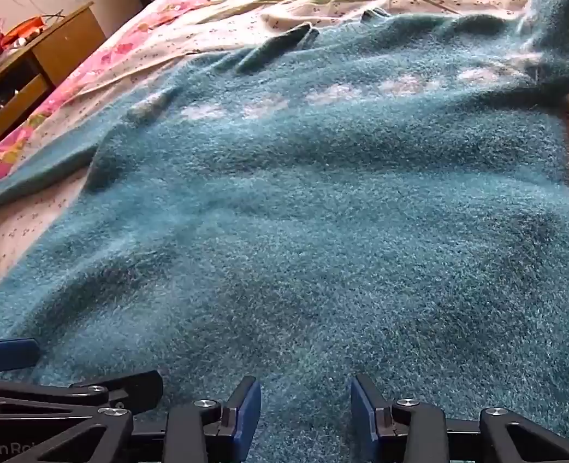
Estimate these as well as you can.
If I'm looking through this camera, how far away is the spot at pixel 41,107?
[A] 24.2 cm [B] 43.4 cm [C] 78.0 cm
C
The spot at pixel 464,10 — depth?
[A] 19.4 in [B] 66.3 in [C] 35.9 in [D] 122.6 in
A
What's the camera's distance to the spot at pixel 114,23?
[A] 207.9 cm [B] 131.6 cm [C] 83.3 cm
A
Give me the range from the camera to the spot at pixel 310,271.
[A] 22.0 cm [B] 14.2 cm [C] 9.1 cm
A
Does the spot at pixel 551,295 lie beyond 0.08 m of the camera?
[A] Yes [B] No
A
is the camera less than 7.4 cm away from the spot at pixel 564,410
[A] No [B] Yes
A
